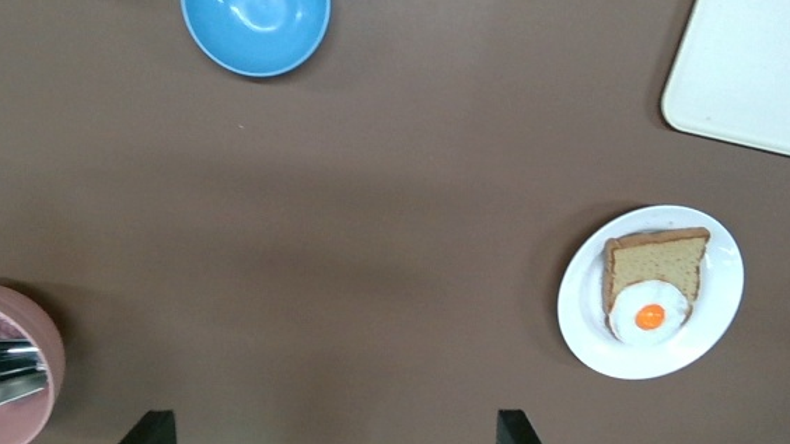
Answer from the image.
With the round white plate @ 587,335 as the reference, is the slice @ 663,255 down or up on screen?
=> Up.
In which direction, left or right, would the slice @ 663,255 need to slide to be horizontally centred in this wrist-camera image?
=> Left.
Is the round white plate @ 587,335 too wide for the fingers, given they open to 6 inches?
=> Yep.
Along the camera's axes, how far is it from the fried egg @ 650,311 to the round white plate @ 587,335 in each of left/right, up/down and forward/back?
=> 2.6 inches left, 1.3 inches down and 0.9 inches forward.
